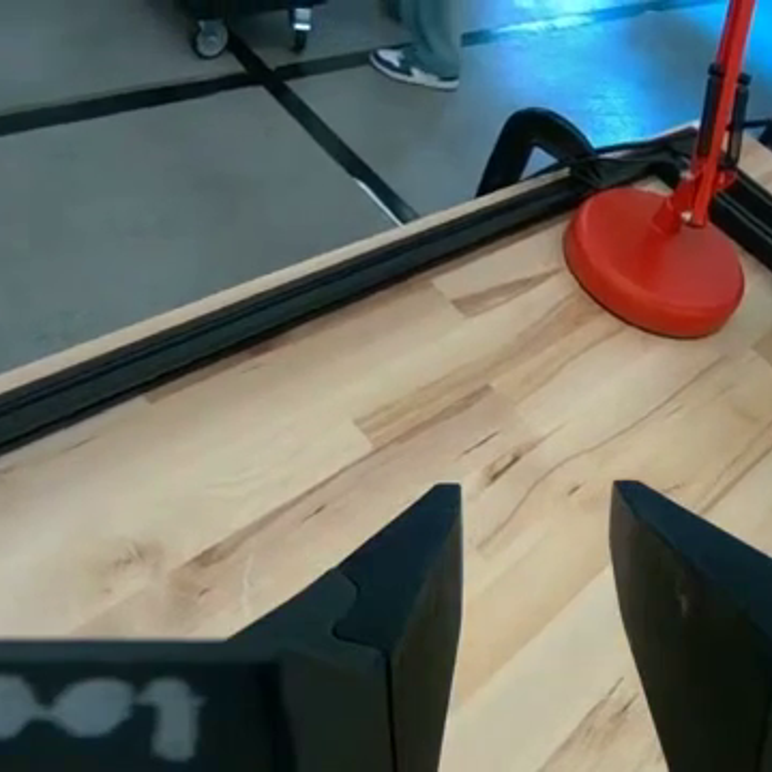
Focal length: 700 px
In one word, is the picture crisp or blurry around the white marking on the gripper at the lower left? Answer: Blurry
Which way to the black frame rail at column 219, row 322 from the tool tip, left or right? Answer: left
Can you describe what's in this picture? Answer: Two dark gripper fingers reach over a light wooden tabletop with black edging and a red round-based stand, with a grey floor and part of a person's leg beyond.
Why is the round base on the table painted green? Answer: It's red, not green.
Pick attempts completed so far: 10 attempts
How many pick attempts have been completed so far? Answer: So far, 10 attempts have been completed.
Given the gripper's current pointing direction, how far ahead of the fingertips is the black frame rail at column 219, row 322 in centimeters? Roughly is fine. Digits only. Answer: 29
